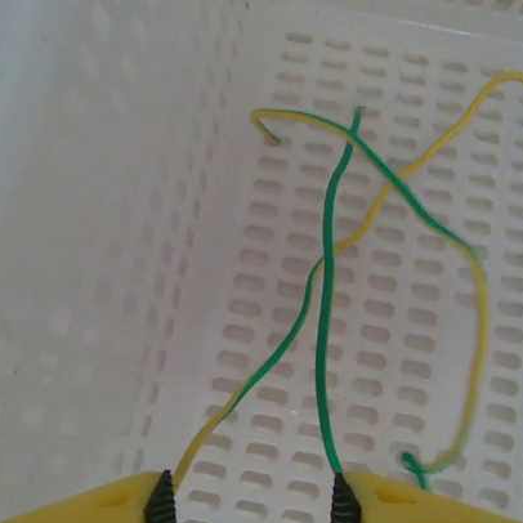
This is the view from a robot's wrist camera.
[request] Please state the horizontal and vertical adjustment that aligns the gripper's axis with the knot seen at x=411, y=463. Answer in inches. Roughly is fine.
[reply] 2 in right and 2 in down
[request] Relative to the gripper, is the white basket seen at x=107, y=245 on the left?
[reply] yep
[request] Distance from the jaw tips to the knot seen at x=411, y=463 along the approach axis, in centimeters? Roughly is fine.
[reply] 6 cm
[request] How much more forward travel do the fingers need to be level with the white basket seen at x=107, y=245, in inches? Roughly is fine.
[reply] 2 in
